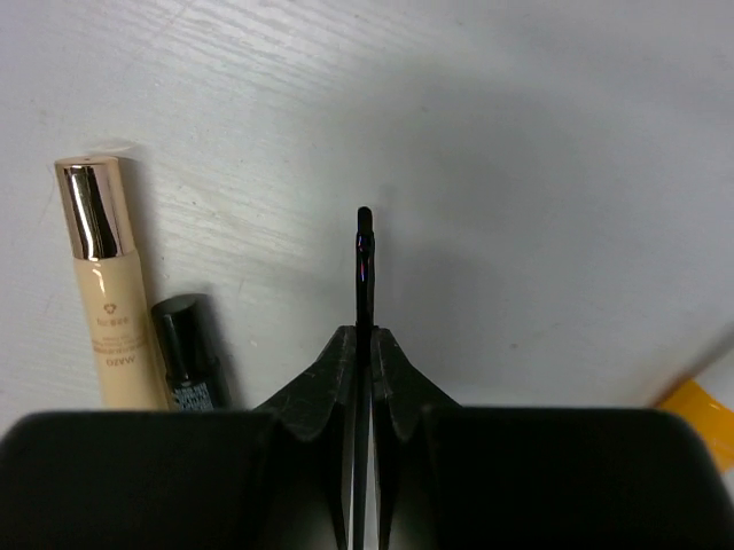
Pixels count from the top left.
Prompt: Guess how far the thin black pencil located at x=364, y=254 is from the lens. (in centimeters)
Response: 15.0 cm.

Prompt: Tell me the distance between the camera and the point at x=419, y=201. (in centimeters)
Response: 14.7 cm.

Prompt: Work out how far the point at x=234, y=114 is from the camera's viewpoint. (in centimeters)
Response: 13.7 cm.

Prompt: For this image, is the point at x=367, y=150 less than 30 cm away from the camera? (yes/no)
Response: Yes.

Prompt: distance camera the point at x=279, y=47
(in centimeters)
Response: 13.1 cm.

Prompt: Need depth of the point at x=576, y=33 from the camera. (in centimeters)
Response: 13.1 cm.

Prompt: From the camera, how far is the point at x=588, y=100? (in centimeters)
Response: 13.7 cm.

